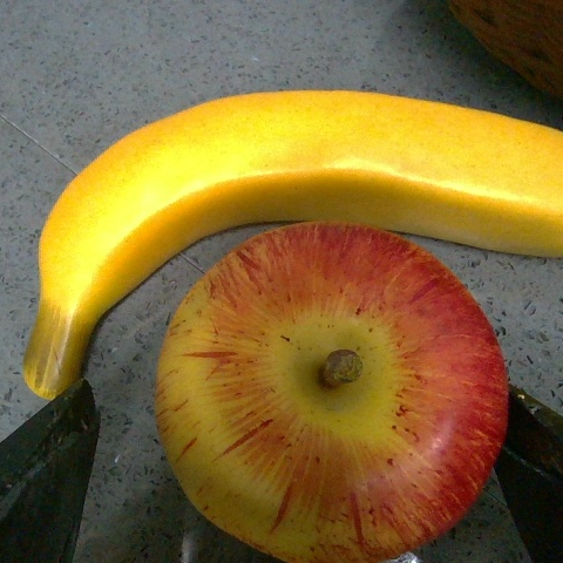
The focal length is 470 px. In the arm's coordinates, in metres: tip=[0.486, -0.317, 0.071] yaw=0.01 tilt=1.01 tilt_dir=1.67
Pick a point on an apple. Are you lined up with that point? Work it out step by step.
Apple: pixel (331, 384)
Where the gripper would land if lowered vertically: (280, 387)
Offset right in the picture ≈ 0.009 m
Offset up in the picture ≈ -0.005 m
Picture right, in the arm's axes = (cos(yaw), sin(yaw)) = (cos(0.01), sin(0.01)) = (1.000, 0.010)
Picture up, in the arm's axes = (-sin(yaw), cos(yaw)) = (-0.010, 1.000)
Move = offset right · picture right + offset up · picture up = 0.009 · (1.000, 0.010) + (-0.005) · (-0.010, 1.000) = (0.009, -0.005) m
Target = tip + move = (0.486, -0.317) + (0.009, -0.005) = (0.495, -0.322) m
Distance to move = √(0.009² + (-0.005)²) = 0.010 m
Lined up (within 0.02 m)? 0.010 < 0.02, so yes
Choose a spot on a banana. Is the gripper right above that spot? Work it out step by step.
Banana: pixel (431, 169)
Where the gripper would land if lowered vertically: (280, 387)
Offset right in the picture ≈ 0.044 m
Offset up in the picture ≈ 0.063 m
Picture right, in the arm's axes = (cos(yaw), sin(yaw)) = (cos(0.01), sin(0.01)) = (1.000, 0.010)
Picture up, in the arm's axes = (-sin(yaw), cos(yaw)) = (-0.010, 1.000)
Move = offset right · picture right + offset up · picture up = 0.044 · (1.000, 0.010) + 0.063 · (-0.010, 1.000) = (0.043, 0.063) m
Target = tip + move = (0.486, -0.317) + (0.043, 0.063) = (0.529, -0.254) m
Distance to move = √(0.043² + 0.063²) = 0.076 m
Lined up (within 0.02 m)? 0.076 ≥ 0.02, so no
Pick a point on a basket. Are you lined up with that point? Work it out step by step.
Basket: pixel (556, 41)
Where the gripper would land if lowered vertically: (280, 387)
Offset right in the picture ≈ 0.089 m
Offset up in the picture ≈ 0.109 m
Picture right, in the arm's axes = (cos(yaw), sin(yaw)) = (cos(0.01), sin(0.01)) = (1.000, 0.010)
Picture up, in the arm's axes = (-sin(yaw), cos(yaw)) = (-0.010, 1.000)
Move = offset right · picture right + offset up · picture up = 0.089 · (1.000, 0.010) + 0.109 · (-0.010, 1.000) = (0.088, 0.110) m
Target = tip + move = (0.486, -0.317) + (0.088, 0.110) = (0.574, -0.207) m
Distance to move = √(0.088² + 0.110²) = 0.141 m
Lined up (within 0.02 m)? 0.141 ≥ 0.02, so no
